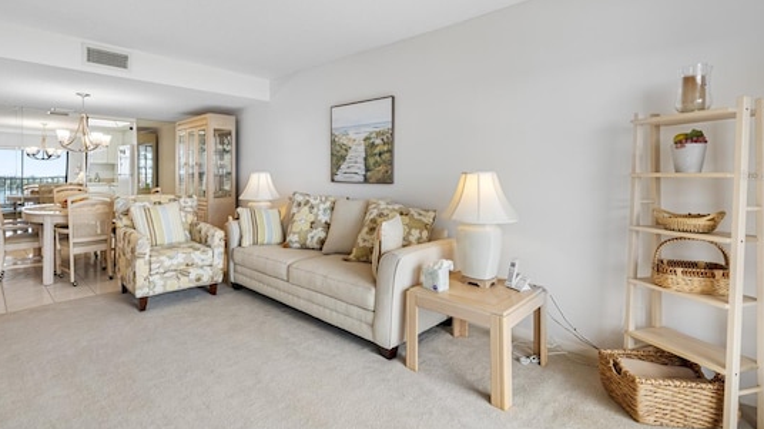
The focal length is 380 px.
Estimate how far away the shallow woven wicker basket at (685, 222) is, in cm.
183.5
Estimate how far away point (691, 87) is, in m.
1.83
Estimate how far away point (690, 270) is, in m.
1.84
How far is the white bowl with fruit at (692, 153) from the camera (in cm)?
183.9
